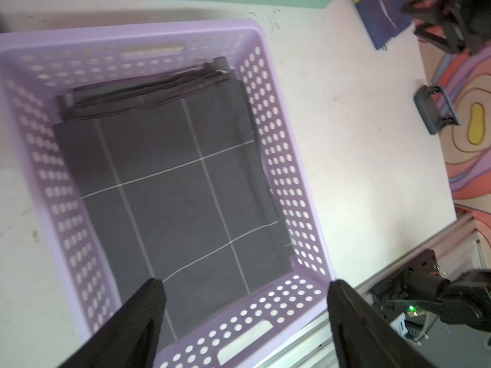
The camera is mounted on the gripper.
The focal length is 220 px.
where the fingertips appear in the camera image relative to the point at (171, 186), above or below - below
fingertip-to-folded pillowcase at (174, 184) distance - 17 cm
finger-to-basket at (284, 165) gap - 21 cm
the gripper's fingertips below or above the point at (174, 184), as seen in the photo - below
